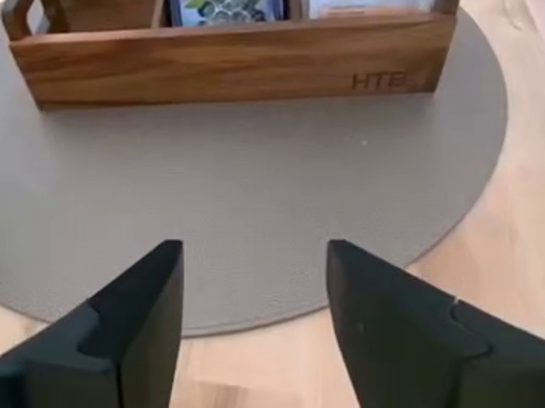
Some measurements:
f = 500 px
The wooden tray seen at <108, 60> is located 0.20 m from the end effector's fingertips.
